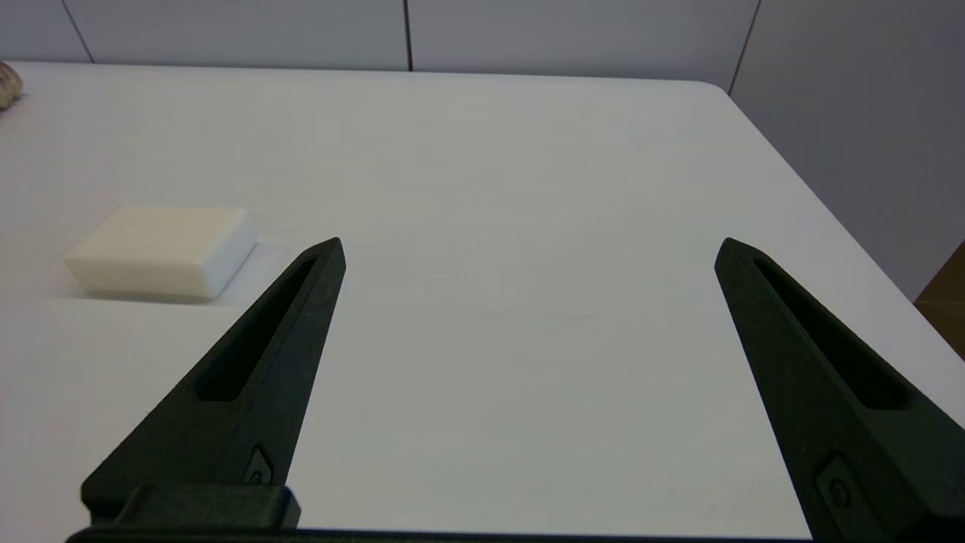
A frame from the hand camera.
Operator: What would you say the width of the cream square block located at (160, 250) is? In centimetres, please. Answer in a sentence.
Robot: The width across the cream square block located at (160, 250) works out to 6.6 centimetres.
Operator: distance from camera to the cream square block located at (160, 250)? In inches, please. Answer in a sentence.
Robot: The cream square block located at (160, 250) is at a depth of 12.3 inches.
